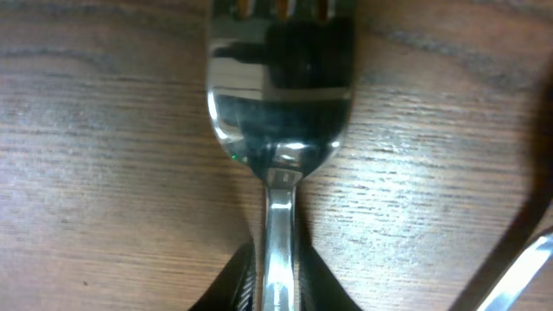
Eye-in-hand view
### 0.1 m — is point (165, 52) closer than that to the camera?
Yep.

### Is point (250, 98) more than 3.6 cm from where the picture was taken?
Yep.

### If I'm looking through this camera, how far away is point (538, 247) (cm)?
Maybe 8.3 cm.

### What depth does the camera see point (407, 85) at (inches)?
About 2.6 in.

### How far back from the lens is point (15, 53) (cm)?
The depth is 6.8 cm.

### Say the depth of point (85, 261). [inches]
Looks like 4.2 in.

